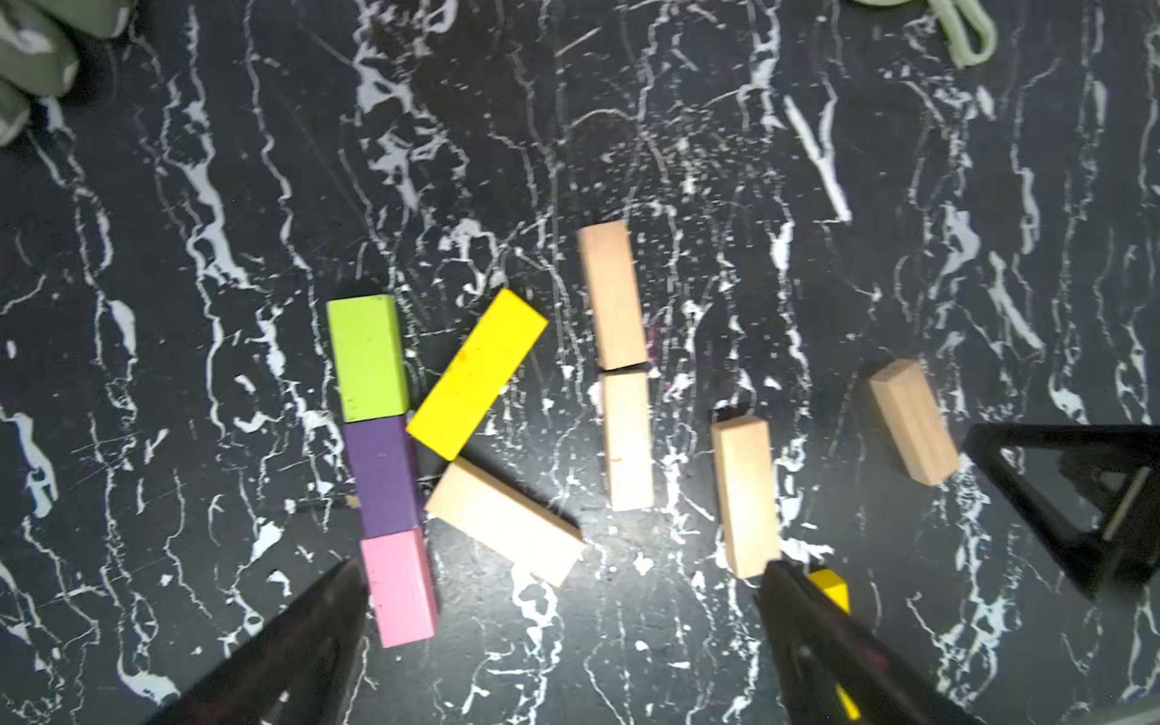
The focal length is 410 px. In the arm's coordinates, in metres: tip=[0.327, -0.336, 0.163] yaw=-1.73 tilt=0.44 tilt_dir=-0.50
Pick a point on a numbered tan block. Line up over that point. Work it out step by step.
Numbered tan block: at (900, 388)
Where the gripper would land: (530, 431)
Error right in the image ≈ 0.228 m
Error up in the image ≈ 0.021 m
Image right, in the arm's axes = (cos(yaw), sin(yaw)) = (cos(-1.73), sin(-1.73)) = (-0.159, -0.987)
Image up, in the arm's axes = (-sin(yaw), cos(yaw)) = (0.987, -0.159)
Move = error right × image right + error up × image up = 0.228 × (-0.159, -0.987) + 0.021 × (0.987, -0.159) = (-0.016, -0.228) m
New position = tip + move = (0.327, -0.336) + (-0.016, -0.228) = (0.311, -0.564) m
Length of the move = √((-0.016)² + (-0.228)²) = 0.229 m
Lined up to begin with (within 0.02 m)? 0.229 ≥ 0.02, so no
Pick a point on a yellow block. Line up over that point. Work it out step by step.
Yellow block: at (497, 345)
Where the gripper would land: (530, 431)
Error right in the image ≈ -0.019 m
Error up in the image ≈ 0.049 m
Image right, in the arm's axes = (cos(yaw), sin(yaw)) = (cos(-1.73), sin(-1.73)) = (-0.159, -0.987)
Image up, in the arm's axes = (-sin(yaw), cos(yaw)) = (0.987, -0.159)
Move = error right × image right + error up × image up = -0.019 × (-0.159, -0.987) + 0.049 × (0.987, -0.159) = (0.051, 0.011) m
New position = tip + move = (0.327, -0.336) + (0.051, 0.011) = (0.378, -0.325) m
Length of the move = √(0.051² + 0.011²) = 0.052 m
Lined up to begin with (within 0.02 m)? 0.052 ≥ 0.02, so no
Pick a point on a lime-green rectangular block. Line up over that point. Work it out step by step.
Lime-green rectangular block: at (364, 318)
Where the gripper would land: (530, 431)
Error right in the image ≈ -0.087 m
Error up in the image ≈ 0.062 m
Image right, in the arm's axes = (cos(yaw), sin(yaw)) = (cos(-1.73), sin(-1.73)) = (-0.159, -0.987)
Image up, in the arm's axes = (-sin(yaw), cos(yaw)) = (0.987, -0.159)
Move = error right × image right + error up × image up = -0.087 × (-0.159, -0.987) + 0.062 × (0.987, -0.159) = (0.075, 0.076) m
New position = tip + move = (0.327, -0.336) + (0.075, 0.076) = (0.402, -0.260) m
Length of the move = √(0.075² + 0.076²) = 0.107 m
Lined up to begin with (within 0.02 m)? 0.107 ≥ 0.02, so no
